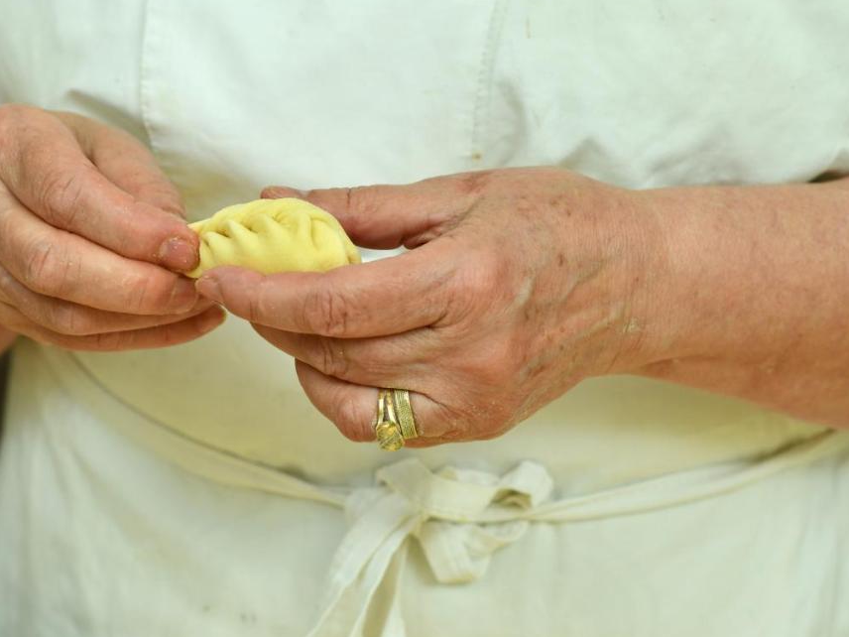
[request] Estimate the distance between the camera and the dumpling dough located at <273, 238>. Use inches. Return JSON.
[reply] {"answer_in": 28.7}
